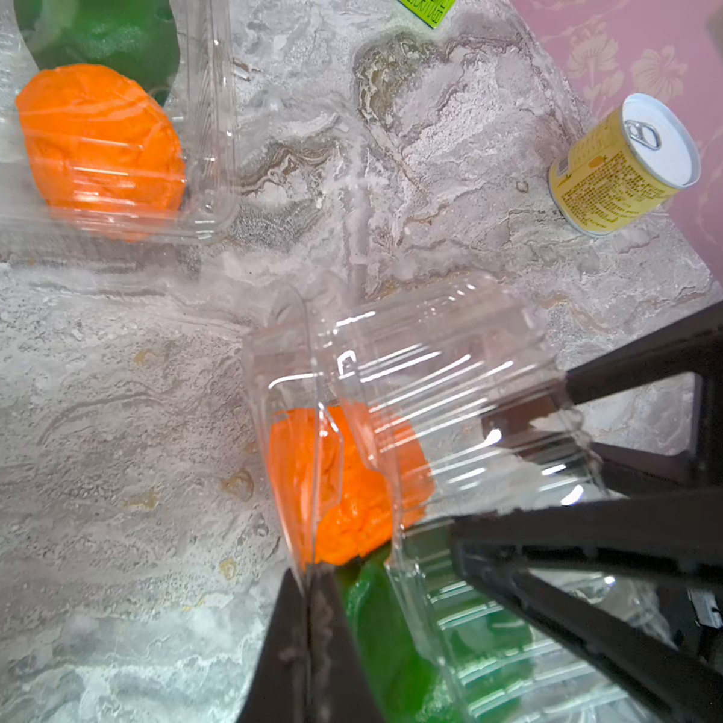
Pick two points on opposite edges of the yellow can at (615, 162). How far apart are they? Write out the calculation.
Physical span ≈ 7.2 cm
Opposite edges: (589, 130), (655, 209)
Apparent span = sqrt((655 - 589)^2 + (209 - 130)^2) = 103 px
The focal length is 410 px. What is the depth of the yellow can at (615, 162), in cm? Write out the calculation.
Distance from the camera = focal length * physical span / apparent span = 410 * 7.2 / 103 = 28.7 cm
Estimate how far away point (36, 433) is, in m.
0.176
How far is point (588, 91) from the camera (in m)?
0.404
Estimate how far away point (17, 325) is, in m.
0.185
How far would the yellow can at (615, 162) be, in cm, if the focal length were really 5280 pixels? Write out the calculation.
Distance from the camera = focal length * physical span / apparent span = 5280 * 7.2 / 103 = 369.1 cm
